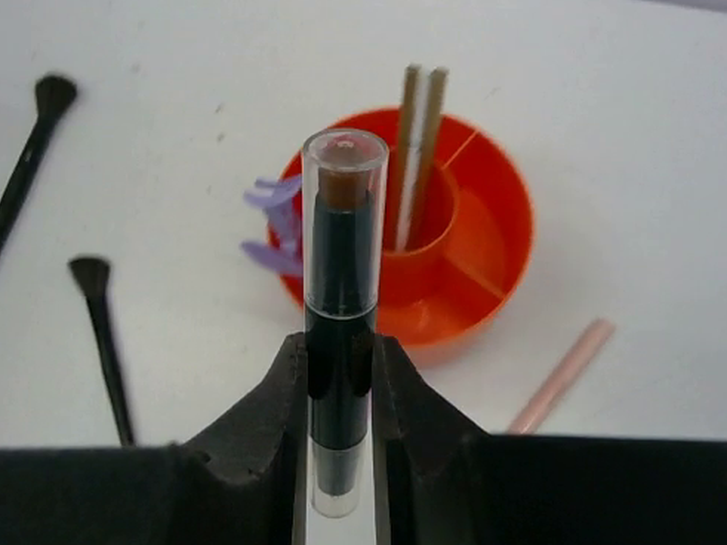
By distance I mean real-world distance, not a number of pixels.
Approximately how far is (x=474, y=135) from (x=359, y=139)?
0.240 metres

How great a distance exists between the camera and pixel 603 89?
45.2 centimetres

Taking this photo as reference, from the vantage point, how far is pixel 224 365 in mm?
398

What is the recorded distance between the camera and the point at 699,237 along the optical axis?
41.0 centimetres

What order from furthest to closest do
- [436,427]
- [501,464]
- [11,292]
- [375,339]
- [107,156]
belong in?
[107,156] → [11,292] → [375,339] → [436,427] → [501,464]

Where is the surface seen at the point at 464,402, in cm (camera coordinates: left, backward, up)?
(-6.5, -38.3, -8.4)

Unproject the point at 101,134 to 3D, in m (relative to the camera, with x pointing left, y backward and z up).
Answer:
(0.213, -0.463, 0.113)

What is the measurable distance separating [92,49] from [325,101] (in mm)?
215

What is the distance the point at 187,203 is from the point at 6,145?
169mm

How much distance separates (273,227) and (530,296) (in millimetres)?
186

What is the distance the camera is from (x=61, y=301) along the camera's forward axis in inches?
16.50

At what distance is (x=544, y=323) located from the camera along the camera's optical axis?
0.397m

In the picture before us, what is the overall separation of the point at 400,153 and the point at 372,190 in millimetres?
203

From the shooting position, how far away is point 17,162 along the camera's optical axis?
0.459 m

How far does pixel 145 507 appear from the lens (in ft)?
0.110

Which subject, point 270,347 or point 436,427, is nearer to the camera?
point 436,427

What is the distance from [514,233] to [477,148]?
0.054m

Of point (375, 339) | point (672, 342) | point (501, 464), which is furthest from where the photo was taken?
point (672, 342)

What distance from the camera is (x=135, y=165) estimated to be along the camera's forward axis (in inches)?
17.81

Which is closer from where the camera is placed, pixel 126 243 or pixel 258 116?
pixel 126 243

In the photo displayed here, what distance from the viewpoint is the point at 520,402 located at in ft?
1.249

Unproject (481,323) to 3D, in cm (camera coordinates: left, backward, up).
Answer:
(-6.3, -31.3, -2.7)

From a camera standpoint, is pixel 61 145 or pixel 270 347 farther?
pixel 61 145
